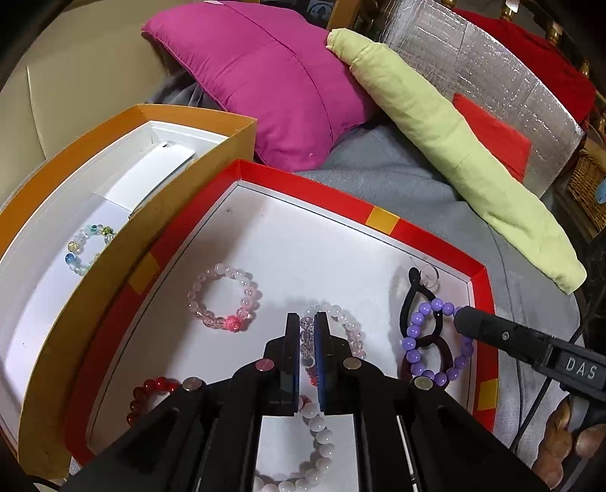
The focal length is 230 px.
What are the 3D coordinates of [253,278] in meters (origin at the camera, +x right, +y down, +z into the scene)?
(-0.034, 0.013, 0.157)

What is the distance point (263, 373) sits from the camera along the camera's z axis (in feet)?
0.245

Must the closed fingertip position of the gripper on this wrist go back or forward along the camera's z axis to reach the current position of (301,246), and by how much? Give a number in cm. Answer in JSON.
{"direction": "forward", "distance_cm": 5.1}

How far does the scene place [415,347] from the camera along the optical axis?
0.141 meters

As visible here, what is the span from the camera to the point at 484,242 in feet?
0.942

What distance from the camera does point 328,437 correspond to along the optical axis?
0.343ft

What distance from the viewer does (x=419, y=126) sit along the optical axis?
0.284 metres

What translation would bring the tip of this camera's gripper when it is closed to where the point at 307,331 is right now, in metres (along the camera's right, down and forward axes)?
(0.003, 0.007, 0.000)

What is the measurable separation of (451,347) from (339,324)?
0.356 ft

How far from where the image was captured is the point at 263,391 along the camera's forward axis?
2.78 inches

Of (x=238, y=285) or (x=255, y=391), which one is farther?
(x=238, y=285)

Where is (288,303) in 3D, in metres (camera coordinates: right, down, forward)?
(-0.010, 0.029, 0.152)

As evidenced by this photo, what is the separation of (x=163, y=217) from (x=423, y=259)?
21.8 cm

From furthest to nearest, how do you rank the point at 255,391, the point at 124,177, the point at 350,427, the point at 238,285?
the point at 124,177, the point at 238,285, the point at 350,427, the point at 255,391

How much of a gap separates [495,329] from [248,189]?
0.223 metres

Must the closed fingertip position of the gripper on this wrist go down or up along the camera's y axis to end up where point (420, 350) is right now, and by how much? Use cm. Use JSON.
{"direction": "down", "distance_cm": 3.2}

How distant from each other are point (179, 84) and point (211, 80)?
129mm

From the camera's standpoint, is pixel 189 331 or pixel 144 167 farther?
pixel 144 167

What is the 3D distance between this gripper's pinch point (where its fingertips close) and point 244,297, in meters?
0.043

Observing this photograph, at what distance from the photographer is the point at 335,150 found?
303mm

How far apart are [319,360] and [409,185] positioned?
0.300 metres

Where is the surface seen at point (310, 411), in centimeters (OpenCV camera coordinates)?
(0.4, 8.5, 11.0)

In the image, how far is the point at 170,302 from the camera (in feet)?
0.440

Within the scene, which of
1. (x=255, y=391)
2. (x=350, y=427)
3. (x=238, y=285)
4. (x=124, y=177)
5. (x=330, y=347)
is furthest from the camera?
(x=124, y=177)

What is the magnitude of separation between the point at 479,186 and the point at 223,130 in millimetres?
401

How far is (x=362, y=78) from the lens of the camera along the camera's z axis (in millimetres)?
263

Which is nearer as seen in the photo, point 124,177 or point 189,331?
point 189,331
